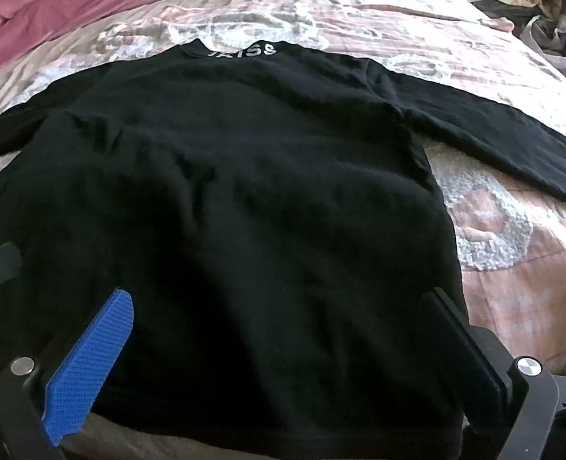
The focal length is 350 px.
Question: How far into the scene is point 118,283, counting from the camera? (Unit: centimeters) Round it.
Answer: Around 22 cm.

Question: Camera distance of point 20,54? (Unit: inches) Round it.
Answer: 25 in from the camera.

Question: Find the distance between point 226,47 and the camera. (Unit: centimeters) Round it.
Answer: About 48 cm from the camera.

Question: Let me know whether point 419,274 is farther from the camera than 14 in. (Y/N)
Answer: N

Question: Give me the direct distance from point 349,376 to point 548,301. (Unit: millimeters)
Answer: ~154 mm

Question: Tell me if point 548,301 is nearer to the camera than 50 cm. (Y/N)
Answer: Y

